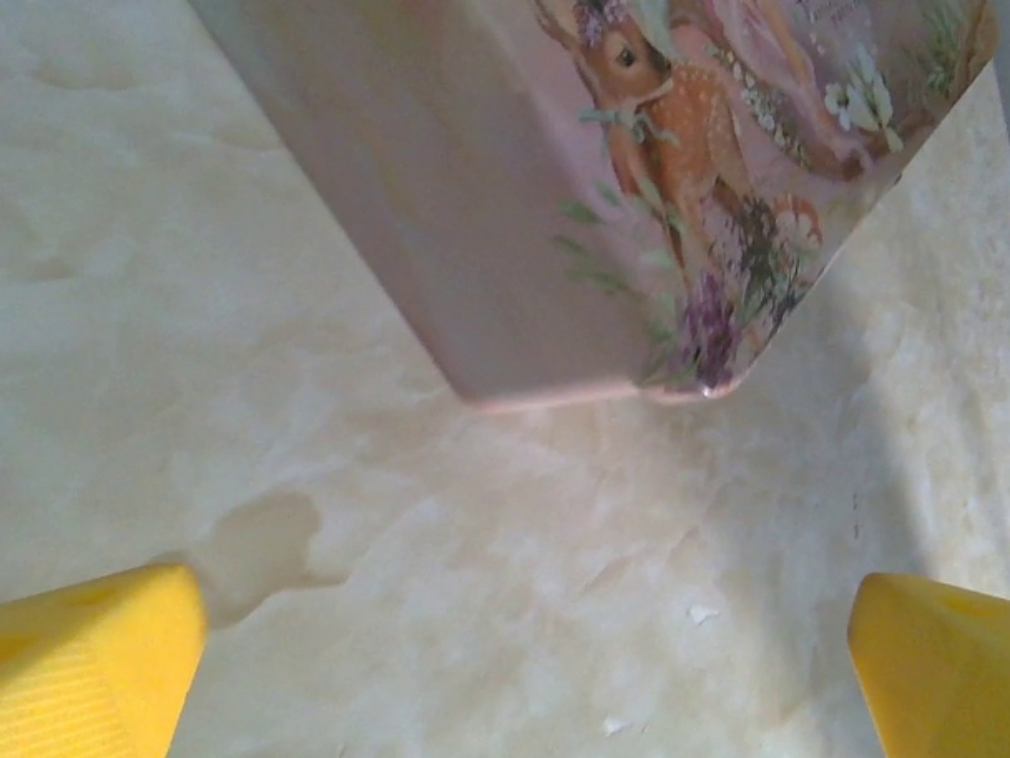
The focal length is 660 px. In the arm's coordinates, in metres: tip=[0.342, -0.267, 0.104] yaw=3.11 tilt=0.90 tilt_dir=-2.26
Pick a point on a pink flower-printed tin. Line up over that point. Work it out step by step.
Pink flower-printed tin: at (595, 168)
Spot straight below the gripper: (313, 560)
Gap right in the picture ≈ 0.016 m
Gap up in the picture ≈ 0.073 m
Picture right, in the arm's axes = (cos(yaw), sin(yaw)) = (cos(3.11), sin(3.11)) = (-1.000, 0.032)
Picture up, in the arm's axes = (-sin(yaw), cos(yaw)) = (-0.032, -1.000)
Move = gap right × picture right + gap up × picture up = 0.016 × (-1.000, 0.032) + 0.073 × (-0.032, -1.000) = (-0.018, -0.072) m
Goal = tip + move = (0.342, -0.267) + (-0.018, -0.072) = (0.324, -0.339) m
Distance to move = √((-0.018)² + (-0.072)²) = 0.074 m
Lined up before moving (within 0.02 m)? 0.074 ≥ 0.02, so no
